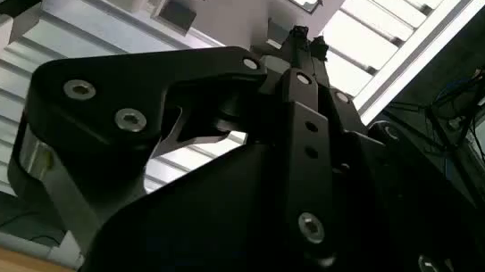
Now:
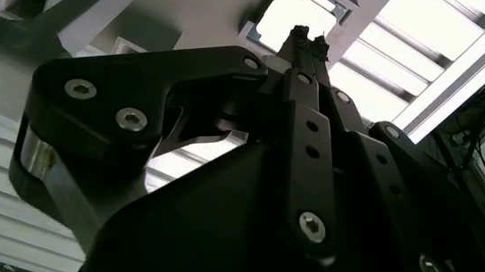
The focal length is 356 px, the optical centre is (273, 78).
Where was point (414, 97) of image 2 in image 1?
[403, 42]
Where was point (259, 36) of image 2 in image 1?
out of view
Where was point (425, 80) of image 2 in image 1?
[411, 27]
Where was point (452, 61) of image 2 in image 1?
[433, 10]
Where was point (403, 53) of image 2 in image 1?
[392, 2]
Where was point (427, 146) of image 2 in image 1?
[423, 127]
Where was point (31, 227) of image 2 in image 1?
hidden
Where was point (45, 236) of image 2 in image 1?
hidden
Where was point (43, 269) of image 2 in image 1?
hidden
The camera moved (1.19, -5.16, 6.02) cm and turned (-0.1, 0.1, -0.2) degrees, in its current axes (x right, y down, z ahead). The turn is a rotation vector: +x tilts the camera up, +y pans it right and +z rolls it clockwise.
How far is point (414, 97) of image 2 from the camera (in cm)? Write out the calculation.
Same point in image 1: (403, 42)
Lens distortion: small
With the camera's turn undone = (403, 42) rotated by (0.1, -0.1, 0.2) degrees = (402, 42)
Shift in y = 42 - 97 = -55 px
Pixels from centre = 42 - 78 = -36 px
Depth = (focal length * move down - pixels from centre * move ahead) / shift = (356 * (-5.16) - (-36) * 6.02) / (-55) = (-1836.96 - (-216.72)) / (-55) = -1620.24 / (-55) = 29.5 cm
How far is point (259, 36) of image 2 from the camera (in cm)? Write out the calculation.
Same point in image 1: out of view, so can't triangulate
Estimated depth: about 24.3 cm
